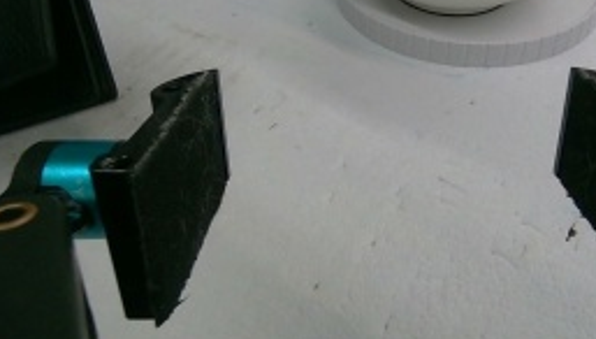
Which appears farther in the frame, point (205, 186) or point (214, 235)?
point (214, 235)

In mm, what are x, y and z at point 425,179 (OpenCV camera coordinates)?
(55, 4, 215)

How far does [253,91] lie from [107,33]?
0.114 metres

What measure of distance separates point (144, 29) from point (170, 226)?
0.842 feet

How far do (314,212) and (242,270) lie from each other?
3.7 centimetres

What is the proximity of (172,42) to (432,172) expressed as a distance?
0.575ft

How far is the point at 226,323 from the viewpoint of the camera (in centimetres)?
18.5

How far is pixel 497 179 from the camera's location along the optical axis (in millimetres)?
210

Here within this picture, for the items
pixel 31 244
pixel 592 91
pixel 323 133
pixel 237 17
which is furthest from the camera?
pixel 237 17

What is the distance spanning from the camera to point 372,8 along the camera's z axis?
0.283 m

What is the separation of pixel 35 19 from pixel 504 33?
0.215 m

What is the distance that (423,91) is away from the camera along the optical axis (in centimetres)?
25.2

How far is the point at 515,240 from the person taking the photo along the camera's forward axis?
0.191 meters

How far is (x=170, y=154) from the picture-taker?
8.7 cm

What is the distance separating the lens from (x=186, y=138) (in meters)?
0.094

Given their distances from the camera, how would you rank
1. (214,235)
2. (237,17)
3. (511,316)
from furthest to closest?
(237,17)
(214,235)
(511,316)

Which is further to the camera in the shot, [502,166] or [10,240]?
[502,166]

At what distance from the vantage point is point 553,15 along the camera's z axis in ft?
0.867

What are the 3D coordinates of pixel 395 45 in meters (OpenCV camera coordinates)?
(0.054, -0.069, 0.273)

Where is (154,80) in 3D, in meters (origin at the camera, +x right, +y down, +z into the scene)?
(-0.077, -0.049, 0.279)

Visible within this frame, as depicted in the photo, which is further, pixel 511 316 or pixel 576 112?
pixel 511 316

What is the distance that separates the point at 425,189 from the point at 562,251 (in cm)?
5.8

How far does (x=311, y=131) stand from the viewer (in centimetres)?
24.1
